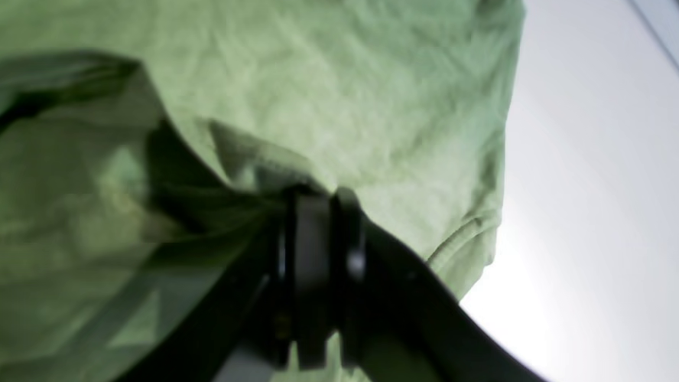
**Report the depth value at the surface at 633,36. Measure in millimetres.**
about 337 millimetres

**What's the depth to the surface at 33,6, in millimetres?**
about 144 millimetres

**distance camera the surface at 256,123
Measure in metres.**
about 0.170 metres

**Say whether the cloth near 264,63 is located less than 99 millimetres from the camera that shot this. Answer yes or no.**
no

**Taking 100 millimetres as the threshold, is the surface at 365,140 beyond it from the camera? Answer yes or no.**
yes

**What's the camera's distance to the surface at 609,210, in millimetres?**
about 286 millimetres

